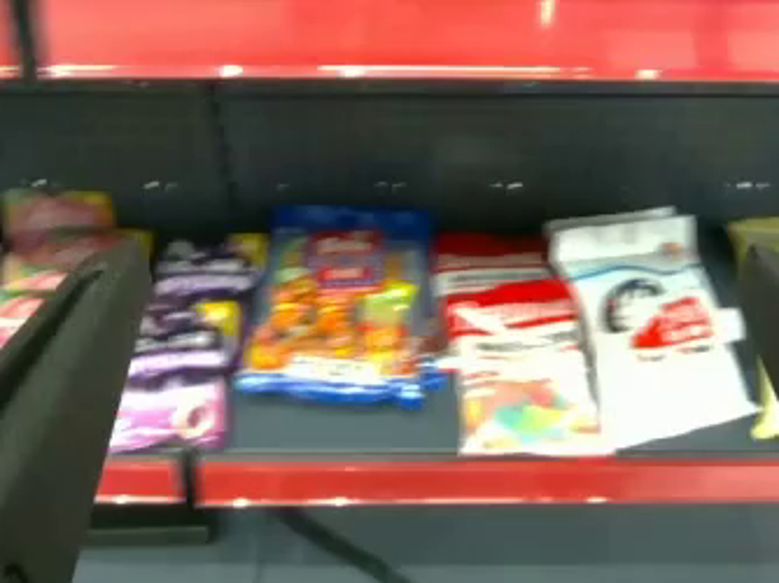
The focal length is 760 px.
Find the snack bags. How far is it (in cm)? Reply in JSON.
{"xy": [344, 301], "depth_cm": 70.3}
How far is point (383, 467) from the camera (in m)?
0.633
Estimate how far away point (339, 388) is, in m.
0.646
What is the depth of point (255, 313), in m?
0.713
